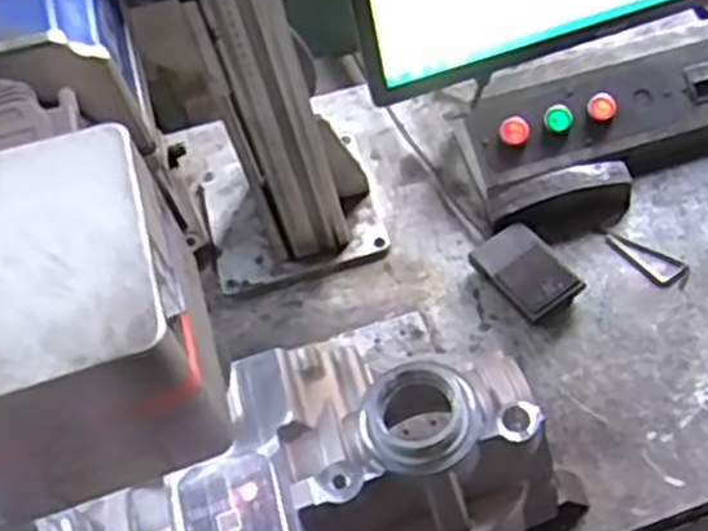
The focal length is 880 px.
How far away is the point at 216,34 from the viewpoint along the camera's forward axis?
0.695 meters

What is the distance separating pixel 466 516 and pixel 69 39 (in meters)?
0.406

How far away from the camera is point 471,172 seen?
0.988 meters

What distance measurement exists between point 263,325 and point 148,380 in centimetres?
55.4

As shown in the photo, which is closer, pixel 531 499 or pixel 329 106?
pixel 531 499

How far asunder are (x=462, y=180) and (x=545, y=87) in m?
0.140

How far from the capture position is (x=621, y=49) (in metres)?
0.989

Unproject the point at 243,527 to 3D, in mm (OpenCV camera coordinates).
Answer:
(-70, 178, 620)

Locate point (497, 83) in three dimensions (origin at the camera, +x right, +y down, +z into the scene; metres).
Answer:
(0.163, -0.203, 0.972)

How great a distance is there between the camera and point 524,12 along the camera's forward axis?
717 mm

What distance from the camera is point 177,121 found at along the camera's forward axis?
1.206 meters

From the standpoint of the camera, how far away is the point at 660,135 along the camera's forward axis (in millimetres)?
932

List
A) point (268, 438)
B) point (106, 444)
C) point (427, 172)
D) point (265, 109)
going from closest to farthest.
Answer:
point (106, 444) < point (268, 438) < point (265, 109) < point (427, 172)

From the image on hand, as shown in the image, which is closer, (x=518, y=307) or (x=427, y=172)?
(x=518, y=307)

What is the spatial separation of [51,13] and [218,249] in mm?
495

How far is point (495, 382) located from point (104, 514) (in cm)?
28.9

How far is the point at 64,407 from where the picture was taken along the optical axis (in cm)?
34.8

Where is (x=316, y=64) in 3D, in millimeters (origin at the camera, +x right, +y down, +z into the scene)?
(-47, -292, 1315)

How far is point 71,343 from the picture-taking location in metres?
0.339

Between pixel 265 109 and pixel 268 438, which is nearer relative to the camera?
pixel 268 438

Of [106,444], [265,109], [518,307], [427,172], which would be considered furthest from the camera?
[427,172]

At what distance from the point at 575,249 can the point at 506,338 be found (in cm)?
13.3

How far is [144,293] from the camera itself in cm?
34.6
